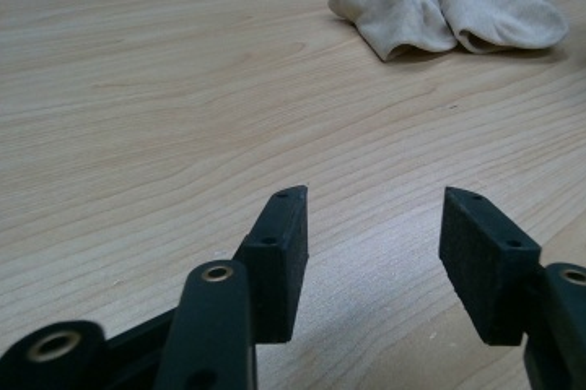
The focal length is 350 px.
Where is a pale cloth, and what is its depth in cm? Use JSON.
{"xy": [492, 25], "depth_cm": 26.0}
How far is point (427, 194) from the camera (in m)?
0.171
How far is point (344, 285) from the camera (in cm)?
13.7
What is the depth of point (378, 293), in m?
0.136
